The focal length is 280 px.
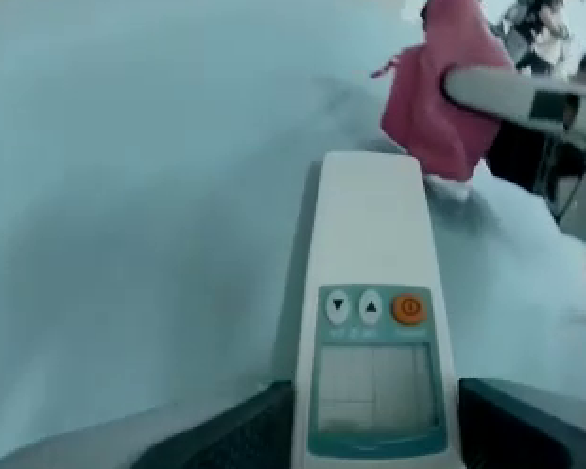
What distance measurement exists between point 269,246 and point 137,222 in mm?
60

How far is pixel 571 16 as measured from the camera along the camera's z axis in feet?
7.038

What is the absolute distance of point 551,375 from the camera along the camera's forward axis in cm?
12.3

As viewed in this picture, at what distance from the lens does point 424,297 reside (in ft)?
0.295

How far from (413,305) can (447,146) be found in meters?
0.123

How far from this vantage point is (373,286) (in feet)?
0.315

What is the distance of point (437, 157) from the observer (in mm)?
167

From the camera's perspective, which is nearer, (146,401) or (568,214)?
(146,401)

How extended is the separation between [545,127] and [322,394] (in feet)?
0.614

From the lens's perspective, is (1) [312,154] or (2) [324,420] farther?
(1) [312,154]

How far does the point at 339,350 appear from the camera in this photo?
0.294 ft

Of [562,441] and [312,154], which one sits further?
[312,154]

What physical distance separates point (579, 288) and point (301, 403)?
27.6cm

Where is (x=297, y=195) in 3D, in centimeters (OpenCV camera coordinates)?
(0.2, -2.1, 15.5)

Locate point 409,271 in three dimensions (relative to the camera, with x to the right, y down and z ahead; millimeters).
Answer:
(41, 13, 96)

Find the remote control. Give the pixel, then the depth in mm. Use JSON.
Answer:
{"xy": [373, 261], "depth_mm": 101}

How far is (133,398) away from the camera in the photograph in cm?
8.8

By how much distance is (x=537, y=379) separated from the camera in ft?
0.395
